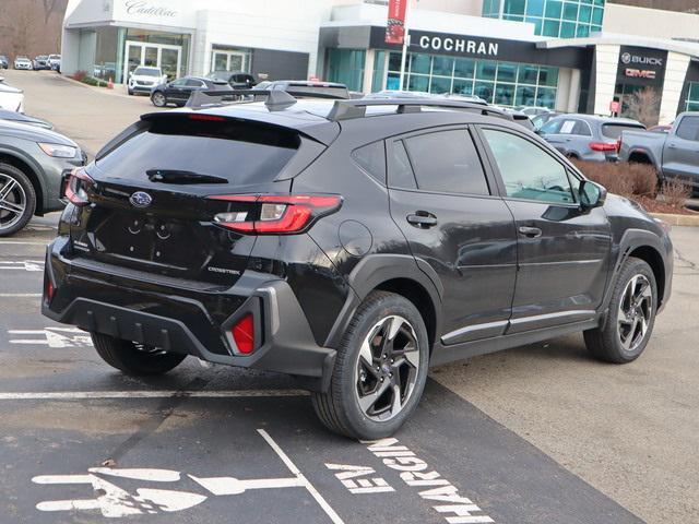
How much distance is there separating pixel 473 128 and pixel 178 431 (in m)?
2.39

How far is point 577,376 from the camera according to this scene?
681cm

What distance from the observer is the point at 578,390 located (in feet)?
21.2

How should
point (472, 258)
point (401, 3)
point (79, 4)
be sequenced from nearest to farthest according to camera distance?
1. point (472, 258)
2. point (401, 3)
3. point (79, 4)

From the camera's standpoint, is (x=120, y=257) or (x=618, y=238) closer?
(x=120, y=257)

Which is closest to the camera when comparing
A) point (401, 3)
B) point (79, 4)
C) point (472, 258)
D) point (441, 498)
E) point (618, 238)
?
point (441, 498)

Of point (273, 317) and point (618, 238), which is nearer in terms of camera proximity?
point (273, 317)

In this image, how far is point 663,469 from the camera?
16.7 ft

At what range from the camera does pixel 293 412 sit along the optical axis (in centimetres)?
553

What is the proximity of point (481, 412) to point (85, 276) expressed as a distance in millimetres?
2304

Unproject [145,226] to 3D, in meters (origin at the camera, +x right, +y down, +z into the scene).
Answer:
(-0.99, -0.17, 4.97)

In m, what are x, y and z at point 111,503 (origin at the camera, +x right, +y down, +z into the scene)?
(-0.96, 0.98, 4.13)

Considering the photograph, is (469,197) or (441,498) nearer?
(441,498)

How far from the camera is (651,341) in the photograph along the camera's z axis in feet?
26.3

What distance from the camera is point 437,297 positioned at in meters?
5.38

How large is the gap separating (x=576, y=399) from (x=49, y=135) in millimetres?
6645

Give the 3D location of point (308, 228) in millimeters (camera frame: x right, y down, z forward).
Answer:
(-189, -154, 4730)

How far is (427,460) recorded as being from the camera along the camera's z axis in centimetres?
493

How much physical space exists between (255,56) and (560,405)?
56925 mm

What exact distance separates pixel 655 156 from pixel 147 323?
16.7 metres

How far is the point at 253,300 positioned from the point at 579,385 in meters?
2.79

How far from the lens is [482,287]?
5.71 m

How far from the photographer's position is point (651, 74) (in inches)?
2362
